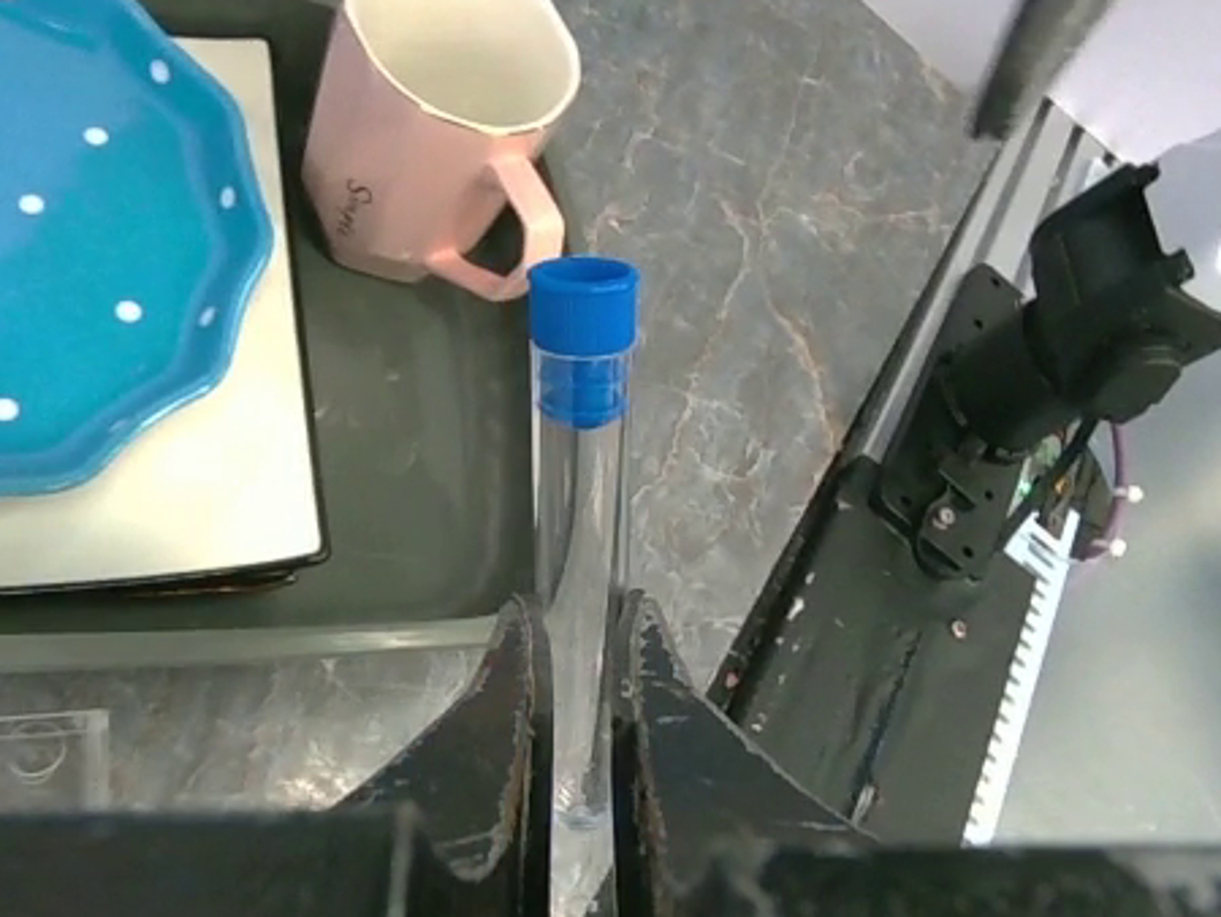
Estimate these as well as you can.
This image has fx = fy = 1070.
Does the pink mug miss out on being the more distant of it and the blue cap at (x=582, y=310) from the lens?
No.
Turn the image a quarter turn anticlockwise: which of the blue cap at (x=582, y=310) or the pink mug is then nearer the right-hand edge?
The blue cap.
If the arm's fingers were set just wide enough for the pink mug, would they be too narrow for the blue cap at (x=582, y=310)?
No.
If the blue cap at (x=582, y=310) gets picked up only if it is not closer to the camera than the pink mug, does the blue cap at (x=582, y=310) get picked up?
No.
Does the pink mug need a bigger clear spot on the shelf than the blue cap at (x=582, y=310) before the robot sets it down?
Yes.
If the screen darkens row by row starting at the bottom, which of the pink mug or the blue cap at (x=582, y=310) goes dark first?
The blue cap.
